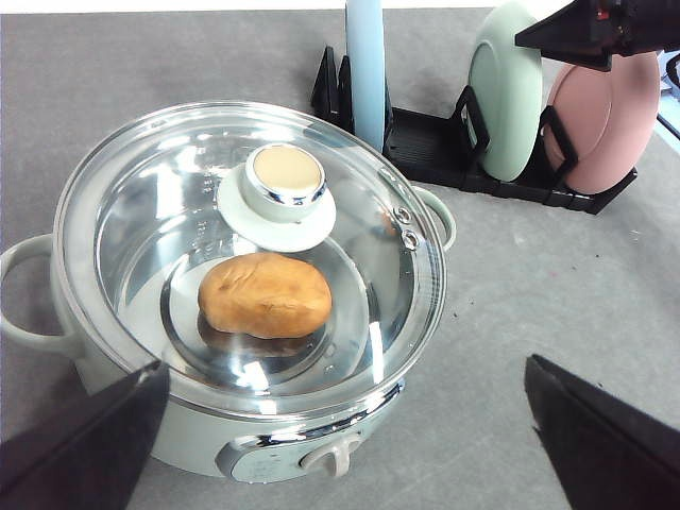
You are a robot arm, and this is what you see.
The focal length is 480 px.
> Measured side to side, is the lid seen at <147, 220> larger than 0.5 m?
no
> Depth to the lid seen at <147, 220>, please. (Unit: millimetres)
Its depth is about 348 mm.
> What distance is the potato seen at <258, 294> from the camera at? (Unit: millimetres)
It's roughly 331 mm from the lens.
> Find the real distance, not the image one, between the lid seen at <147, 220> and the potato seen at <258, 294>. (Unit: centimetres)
Looks like 10.0 cm.
